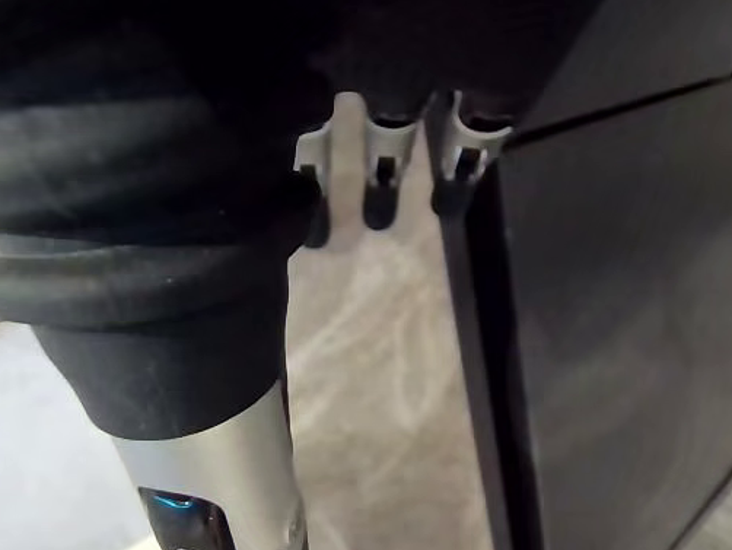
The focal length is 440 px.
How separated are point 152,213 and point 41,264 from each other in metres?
0.016

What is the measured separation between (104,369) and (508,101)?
3.36 inches

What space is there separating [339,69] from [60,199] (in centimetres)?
4.1

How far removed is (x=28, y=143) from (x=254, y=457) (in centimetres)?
6.0

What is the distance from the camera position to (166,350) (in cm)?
6.2

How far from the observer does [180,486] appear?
0.073 metres

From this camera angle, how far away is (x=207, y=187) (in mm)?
53

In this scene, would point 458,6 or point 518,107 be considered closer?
point 458,6

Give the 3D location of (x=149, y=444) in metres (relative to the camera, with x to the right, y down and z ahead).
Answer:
(-0.034, 0.027, 0.069)

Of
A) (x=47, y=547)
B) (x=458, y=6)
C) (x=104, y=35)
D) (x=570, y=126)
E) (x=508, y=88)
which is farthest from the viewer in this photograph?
(x=570, y=126)

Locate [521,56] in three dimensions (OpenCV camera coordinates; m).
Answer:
(0.025, -0.036, 0.072)

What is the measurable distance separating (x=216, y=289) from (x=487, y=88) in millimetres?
59

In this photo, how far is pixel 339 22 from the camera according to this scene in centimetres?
5.6

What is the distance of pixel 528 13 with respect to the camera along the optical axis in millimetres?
63

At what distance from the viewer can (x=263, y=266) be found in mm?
64

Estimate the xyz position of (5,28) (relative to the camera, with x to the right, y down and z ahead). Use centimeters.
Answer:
(-3.1, -2.1, 3.5)

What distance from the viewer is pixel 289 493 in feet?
0.295

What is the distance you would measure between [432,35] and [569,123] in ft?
0.834

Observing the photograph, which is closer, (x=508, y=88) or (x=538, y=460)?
(x=508, y=88)

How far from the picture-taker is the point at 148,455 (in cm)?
7.0

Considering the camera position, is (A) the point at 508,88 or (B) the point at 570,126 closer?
(A) the point at 508,88

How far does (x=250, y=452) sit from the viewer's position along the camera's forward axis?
7.7 centimetres

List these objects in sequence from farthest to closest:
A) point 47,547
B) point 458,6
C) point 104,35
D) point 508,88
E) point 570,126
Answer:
point 570,126, point 47,547, point 508,88, point 458,6, point 104,35
